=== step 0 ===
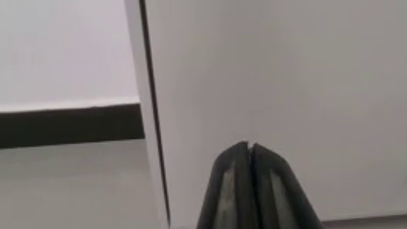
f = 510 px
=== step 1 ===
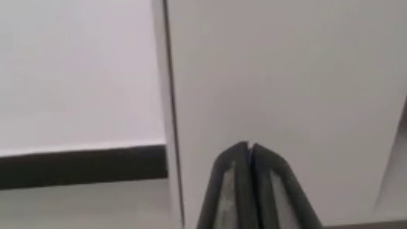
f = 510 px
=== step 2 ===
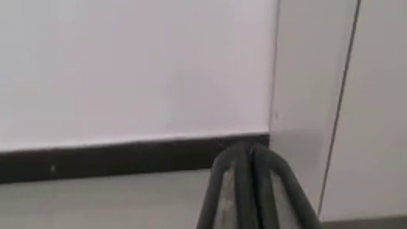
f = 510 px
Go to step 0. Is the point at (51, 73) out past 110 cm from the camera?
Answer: no
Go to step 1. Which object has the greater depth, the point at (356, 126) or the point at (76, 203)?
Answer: The point at (76, 203) is more distant.
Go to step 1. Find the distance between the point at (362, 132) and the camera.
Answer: I'd say 48.6 cm.
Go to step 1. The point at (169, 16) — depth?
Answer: Maybe 40.7 cm.
